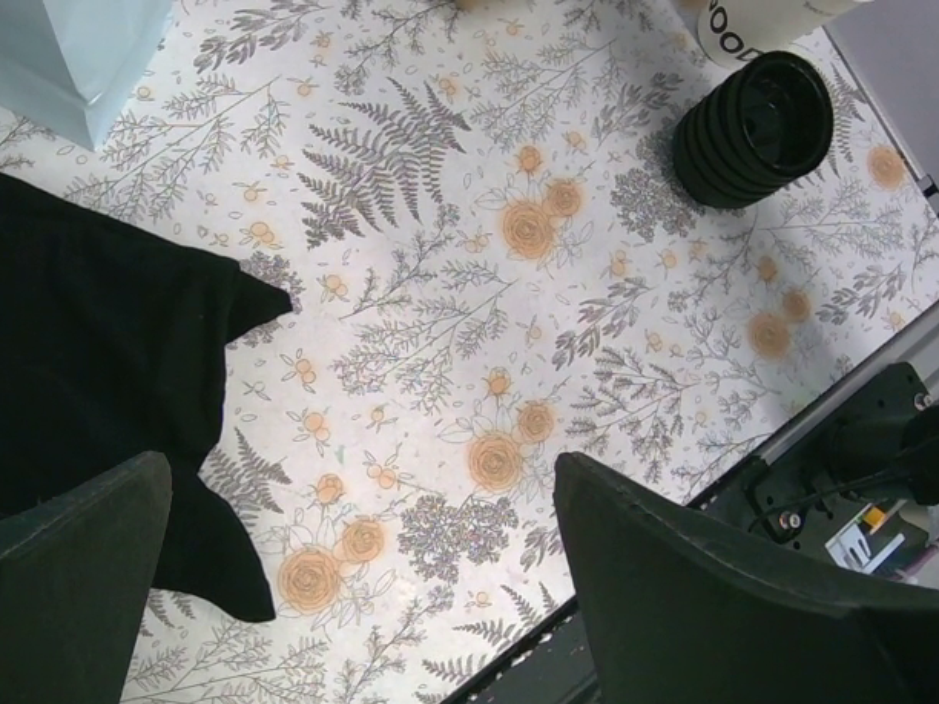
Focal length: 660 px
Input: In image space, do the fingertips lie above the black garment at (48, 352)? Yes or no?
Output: No
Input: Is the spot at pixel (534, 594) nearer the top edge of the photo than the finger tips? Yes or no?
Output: No
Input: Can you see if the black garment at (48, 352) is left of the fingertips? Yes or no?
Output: Yes
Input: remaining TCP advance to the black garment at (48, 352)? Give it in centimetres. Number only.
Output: 15.9
